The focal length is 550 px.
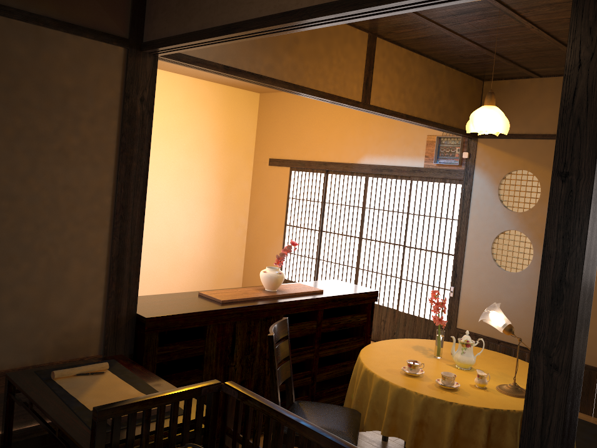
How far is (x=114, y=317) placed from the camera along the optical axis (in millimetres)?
3098

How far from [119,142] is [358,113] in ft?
14.3

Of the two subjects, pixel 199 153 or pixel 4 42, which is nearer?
pixel 4 42

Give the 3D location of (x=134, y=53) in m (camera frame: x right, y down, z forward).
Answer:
(-0.89, -0.93, 2.98)

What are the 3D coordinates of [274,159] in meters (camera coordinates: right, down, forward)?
(-0.35, -0.93, 7.95)

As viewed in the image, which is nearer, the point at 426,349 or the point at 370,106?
the point at 426,349

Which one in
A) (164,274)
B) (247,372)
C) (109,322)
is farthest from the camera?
(164,274)

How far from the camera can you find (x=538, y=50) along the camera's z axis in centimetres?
445

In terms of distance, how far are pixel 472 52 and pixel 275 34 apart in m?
2.85

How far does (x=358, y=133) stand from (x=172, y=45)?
4.33 metres

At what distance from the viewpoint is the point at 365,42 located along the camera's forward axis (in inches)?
171

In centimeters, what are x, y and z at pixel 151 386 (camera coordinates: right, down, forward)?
(-70, 77, 264)

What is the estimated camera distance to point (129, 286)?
10.3 feet

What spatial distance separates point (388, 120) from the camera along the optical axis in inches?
259

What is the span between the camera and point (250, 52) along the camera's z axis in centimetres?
354

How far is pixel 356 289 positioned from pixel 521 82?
8.94 ft

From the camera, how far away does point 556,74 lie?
17.0 ft

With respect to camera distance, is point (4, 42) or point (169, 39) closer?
point (4, 42)

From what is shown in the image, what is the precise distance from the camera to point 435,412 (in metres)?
3.12

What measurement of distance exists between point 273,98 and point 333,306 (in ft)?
14.7

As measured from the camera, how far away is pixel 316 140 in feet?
24.2

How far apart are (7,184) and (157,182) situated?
458cm

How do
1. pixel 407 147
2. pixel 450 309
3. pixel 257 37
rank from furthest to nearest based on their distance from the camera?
pixel 407 147 → pixel 450 309 → pixel 257 37
